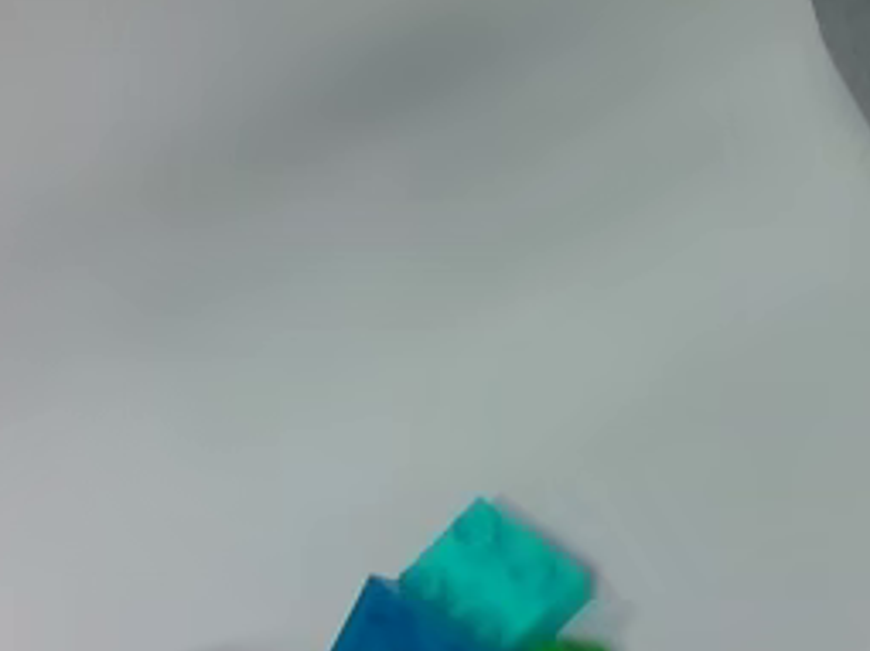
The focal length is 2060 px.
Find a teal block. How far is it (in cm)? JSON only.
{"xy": [489, 567], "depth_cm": 41.0}
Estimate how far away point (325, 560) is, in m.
0.435
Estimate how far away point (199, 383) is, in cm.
47.8
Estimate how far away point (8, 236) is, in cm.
53.1
